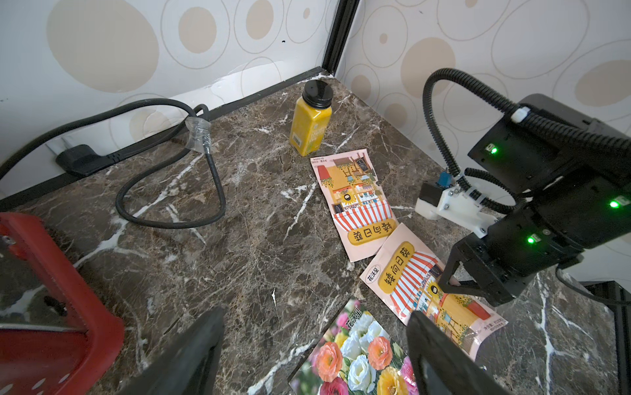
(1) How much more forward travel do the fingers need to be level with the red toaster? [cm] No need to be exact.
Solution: 5 cm.
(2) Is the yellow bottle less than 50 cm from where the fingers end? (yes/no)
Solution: Yes.
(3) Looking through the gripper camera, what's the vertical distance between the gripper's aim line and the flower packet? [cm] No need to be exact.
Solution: 18 cm down.
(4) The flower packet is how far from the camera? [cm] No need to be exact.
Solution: 25 cm.
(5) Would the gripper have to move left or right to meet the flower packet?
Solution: Right.
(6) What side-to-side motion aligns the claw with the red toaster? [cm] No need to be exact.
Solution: 20 cm left.
